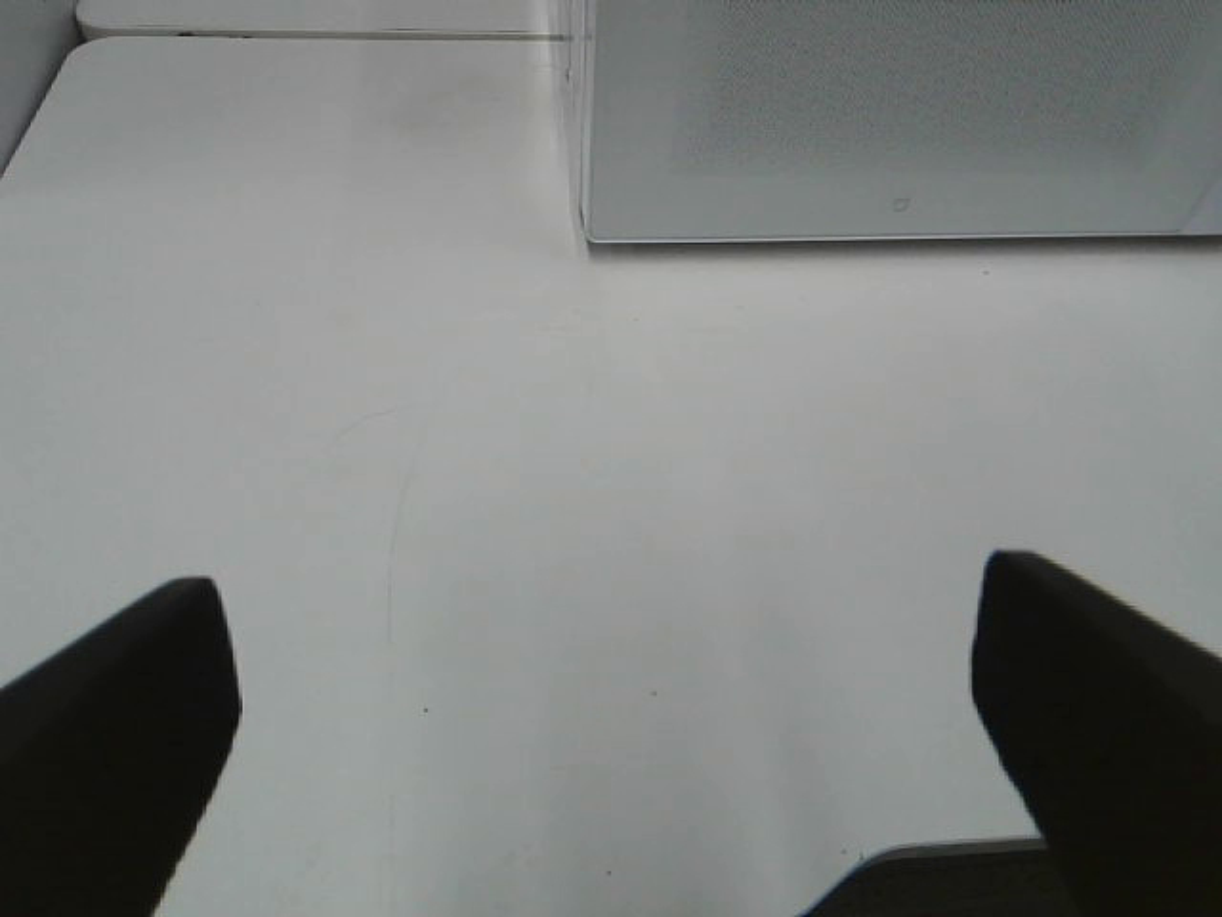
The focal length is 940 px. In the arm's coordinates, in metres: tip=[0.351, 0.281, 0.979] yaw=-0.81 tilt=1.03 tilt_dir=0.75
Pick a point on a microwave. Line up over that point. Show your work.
Microwave: pixel (728, 119)
Going straight down, the gripper lands: below the image
Gap right in the image ≈ 0.066 m
Gap up in the image ≈ 0.355 m
Image right, in the arm's axes = (cos(yaw), sin(yaw)) = (cos(-0.81), sin(-0.81)) = (0.689, -0.724)
Image up, in the arm's axes = (-sin(yaw), cos(yaw)) = (0.724, 0.689)
Move = gap right * image right + gap up * image up = 0.066 * (0.689, -0.724) + 0.355 * (0.724, 0.689) = (0.302, 0.197) m
Goal = tip + move = (0.351, 0.281) + (0.302, 0.197) = (0.653, 0.478) m
Length of the move = sqrt(0.302^2 + 0.197^2) = 0.361 m
Lined up to begin with (within 0.02 m)? 0.361 >= 0.02, so no
